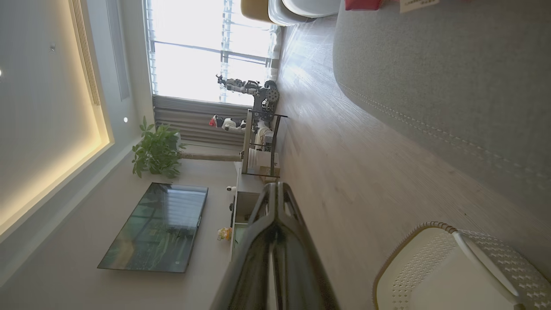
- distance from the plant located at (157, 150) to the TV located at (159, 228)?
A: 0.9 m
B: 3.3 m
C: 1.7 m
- C
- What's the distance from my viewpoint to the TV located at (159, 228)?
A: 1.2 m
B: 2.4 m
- B
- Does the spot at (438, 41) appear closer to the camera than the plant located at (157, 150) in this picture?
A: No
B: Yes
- B
